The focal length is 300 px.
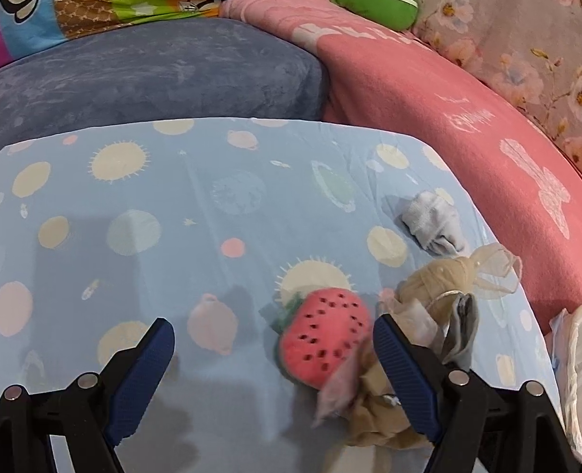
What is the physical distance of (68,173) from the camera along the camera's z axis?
23.5 centimetres

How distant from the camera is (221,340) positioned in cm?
18.7

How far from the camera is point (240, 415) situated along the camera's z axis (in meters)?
0.16

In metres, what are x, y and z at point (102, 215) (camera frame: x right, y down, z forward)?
(-0.163, -0.018, 0.219)

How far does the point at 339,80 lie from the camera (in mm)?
571

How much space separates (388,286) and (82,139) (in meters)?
0.36

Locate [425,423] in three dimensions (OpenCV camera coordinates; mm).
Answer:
(40, 53, 66)

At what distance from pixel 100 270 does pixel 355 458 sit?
23.3cm

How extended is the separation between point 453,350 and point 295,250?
0.479 ft

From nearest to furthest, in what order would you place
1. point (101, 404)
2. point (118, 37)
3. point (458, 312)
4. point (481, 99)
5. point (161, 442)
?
1. point (101, 404)
2. point (161, 442)
3. point (458, 312)
4. point (118, 37)
5. point (481, 99)

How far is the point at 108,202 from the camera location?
22.7 cm

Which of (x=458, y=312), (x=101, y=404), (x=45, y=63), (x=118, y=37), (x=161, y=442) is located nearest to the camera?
(x=101, y=404)

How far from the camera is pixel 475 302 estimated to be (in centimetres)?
17.5

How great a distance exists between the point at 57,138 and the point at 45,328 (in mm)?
239

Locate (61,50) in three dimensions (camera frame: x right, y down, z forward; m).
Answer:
(-0.498, -0.419, 0.405)

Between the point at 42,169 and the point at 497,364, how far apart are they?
518 mm

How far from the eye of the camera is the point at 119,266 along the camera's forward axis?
19.8cm

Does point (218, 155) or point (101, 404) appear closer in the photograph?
point (101, 404)

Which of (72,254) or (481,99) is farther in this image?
(481,99)

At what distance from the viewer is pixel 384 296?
239mm

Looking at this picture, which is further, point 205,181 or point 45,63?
point 45,63

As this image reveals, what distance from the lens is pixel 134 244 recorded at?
8.35 inches

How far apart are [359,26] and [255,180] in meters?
0.71
